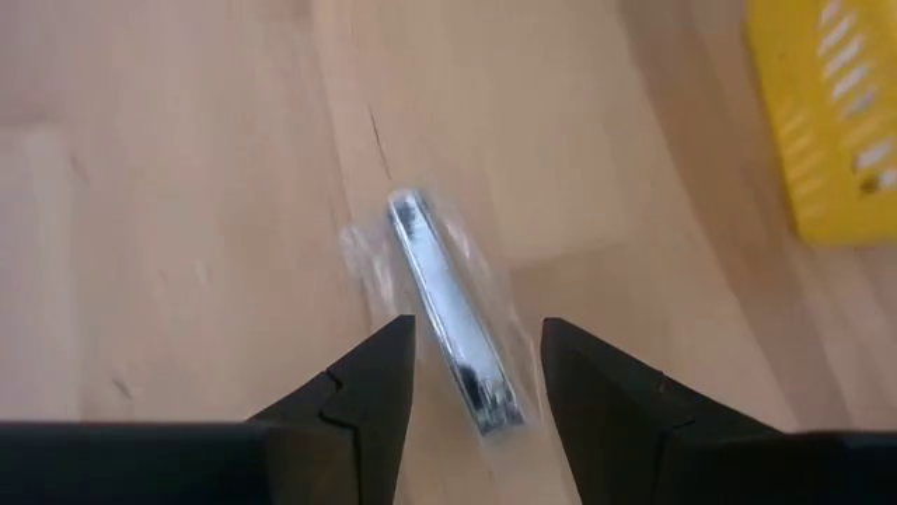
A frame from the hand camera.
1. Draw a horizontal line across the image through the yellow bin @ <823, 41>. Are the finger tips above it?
No.
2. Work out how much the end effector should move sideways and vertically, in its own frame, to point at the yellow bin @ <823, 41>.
Right: 9.6 cm; up: 6.7 cm.
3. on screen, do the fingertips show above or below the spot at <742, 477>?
Above.
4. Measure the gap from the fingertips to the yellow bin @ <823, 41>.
12.5 cm.
